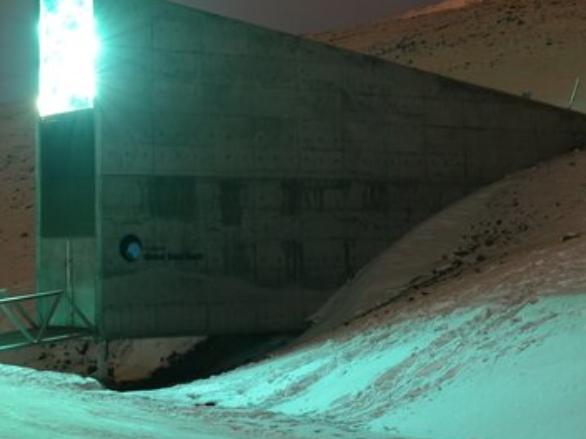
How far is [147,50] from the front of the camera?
1845 cm

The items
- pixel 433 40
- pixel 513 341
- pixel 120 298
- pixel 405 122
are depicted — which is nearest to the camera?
pixel 513 341

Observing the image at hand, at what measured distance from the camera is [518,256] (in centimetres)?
1794

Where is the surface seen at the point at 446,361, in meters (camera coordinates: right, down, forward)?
(1.85, 1.72, 12.56)

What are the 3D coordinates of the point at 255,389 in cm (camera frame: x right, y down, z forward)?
(-55, 245, 1466)

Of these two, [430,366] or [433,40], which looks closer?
[430,366]

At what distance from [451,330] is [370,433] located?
12.7 ft

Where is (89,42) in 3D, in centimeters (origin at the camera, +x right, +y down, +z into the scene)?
(-371, -323, 1822)

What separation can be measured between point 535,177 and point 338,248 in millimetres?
4825

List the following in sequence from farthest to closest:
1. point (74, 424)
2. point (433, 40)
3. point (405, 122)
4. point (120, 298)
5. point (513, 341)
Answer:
point (433, 40)
point (405, 122)
point (120, 298)
point (513, 341)
point (74, 424)

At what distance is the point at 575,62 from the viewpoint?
43649 millimetres

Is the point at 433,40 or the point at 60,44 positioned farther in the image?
the point at 433,40

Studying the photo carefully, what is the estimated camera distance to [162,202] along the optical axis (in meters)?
18.5

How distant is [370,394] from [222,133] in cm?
815

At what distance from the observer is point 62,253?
2049 cm

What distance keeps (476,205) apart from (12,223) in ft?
76.2

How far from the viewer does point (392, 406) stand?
38.2 ft

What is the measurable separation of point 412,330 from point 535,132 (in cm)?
932

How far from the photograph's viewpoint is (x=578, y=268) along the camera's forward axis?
15.3 meters

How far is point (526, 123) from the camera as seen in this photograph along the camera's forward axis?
900 inches

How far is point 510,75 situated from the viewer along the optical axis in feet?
150

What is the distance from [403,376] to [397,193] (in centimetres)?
879

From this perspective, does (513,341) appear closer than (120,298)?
Yes
